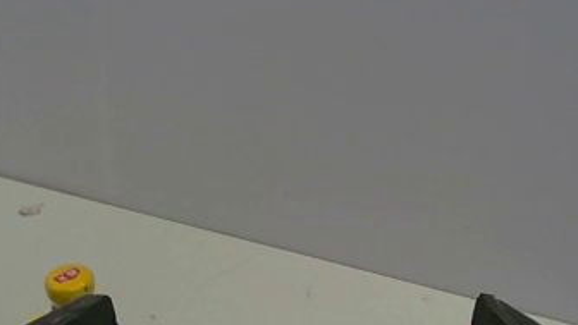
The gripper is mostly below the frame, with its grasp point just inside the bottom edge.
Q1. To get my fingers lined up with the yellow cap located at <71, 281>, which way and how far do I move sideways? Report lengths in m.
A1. left 0.167 metres

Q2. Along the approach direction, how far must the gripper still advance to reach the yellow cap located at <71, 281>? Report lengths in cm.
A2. 19.0 centimetres

